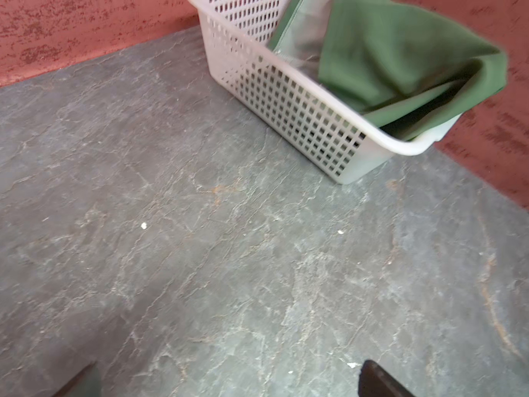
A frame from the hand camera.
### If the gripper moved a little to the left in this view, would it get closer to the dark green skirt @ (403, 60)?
no

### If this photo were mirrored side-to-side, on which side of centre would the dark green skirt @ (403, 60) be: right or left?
left

